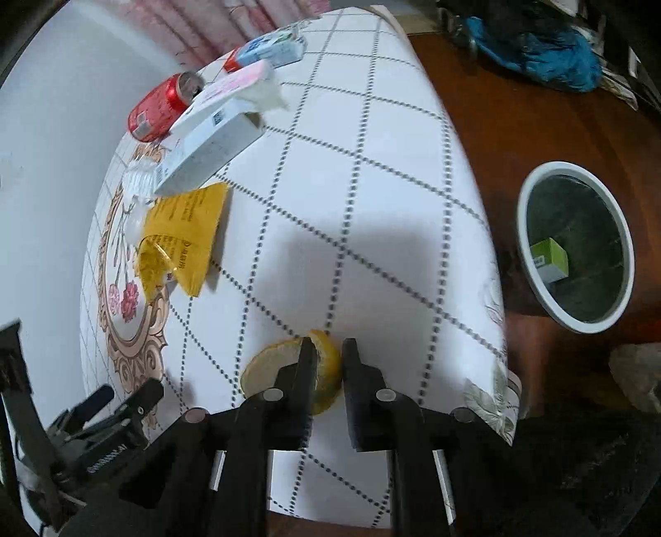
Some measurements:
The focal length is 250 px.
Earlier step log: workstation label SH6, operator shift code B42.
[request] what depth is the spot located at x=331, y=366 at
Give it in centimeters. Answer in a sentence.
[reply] The depth is 11.2cm.
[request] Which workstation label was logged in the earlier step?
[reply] The workstation label logged was SH6.
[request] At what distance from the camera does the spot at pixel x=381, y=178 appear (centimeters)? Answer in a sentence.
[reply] The spot at pixel x=381, y=178 sits about 13.6cm away.
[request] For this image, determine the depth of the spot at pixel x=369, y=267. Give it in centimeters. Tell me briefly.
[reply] 13.1cm or so.
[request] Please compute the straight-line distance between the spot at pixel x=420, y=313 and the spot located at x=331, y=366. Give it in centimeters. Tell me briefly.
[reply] About 5.0cm apart.
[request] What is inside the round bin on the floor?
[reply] A small green and white box is inside the bin.
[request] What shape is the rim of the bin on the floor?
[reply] Round, like a ring.
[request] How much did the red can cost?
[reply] Can't tell from the photo.
